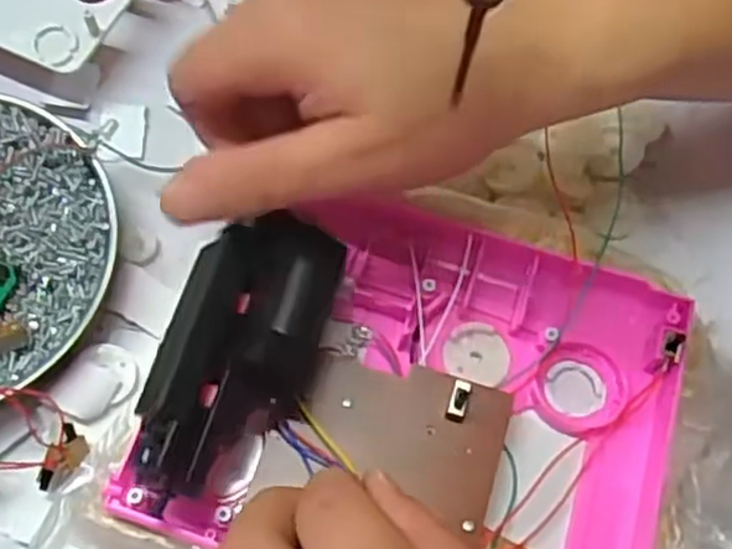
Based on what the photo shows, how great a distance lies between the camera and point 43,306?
12.05 inches

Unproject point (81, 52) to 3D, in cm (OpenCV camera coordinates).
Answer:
(-12.1, -9.4, 33.8)

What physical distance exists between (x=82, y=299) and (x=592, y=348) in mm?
189

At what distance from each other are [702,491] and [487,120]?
14.0 cm

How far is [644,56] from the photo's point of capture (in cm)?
25.4

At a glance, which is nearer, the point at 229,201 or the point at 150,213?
the point at 229,201

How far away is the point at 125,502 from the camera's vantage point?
0.824 ft

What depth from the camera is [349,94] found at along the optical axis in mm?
232

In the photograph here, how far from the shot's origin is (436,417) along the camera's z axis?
0.887 ft

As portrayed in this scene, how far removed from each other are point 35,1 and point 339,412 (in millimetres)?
222

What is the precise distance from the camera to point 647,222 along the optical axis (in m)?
0.354

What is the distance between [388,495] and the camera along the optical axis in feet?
0.781

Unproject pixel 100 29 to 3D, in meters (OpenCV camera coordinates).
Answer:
(-0.113, -0.105, 0.341)

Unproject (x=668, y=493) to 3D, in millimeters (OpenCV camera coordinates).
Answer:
(96, 71, 273)

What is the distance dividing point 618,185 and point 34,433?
254 mm

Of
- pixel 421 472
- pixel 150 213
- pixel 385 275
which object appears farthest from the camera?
pixel 150 213

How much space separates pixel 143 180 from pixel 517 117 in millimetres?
170

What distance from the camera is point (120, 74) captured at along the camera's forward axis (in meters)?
0.360

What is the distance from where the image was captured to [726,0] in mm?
267

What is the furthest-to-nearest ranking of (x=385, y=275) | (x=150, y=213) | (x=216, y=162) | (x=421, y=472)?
(x=150, y=213) > (x=385, y=275) > (x=421, y=472) > (x=216, y=162)

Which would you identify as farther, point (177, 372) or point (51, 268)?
point (51, 268)

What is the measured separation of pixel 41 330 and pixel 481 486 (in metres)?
0.171

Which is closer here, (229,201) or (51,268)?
(229,201)
